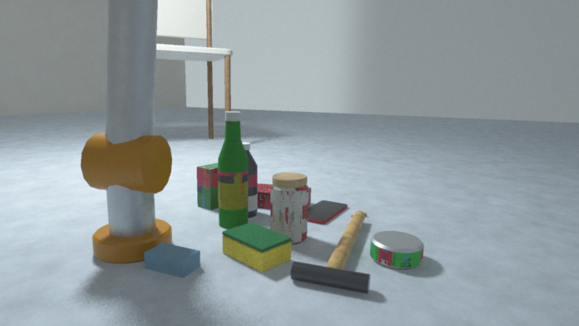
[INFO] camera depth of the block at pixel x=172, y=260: 54.5 centimeters
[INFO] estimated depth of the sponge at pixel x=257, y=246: 56.5 centimeters
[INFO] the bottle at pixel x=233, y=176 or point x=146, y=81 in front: point x=146, y=81
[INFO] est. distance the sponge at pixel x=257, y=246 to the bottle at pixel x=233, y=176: 19.5 centimeters
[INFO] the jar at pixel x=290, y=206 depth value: 65.0 centimeters
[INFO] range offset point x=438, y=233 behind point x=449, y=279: 18.5 centimeters
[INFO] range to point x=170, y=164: 64.5 centimeters
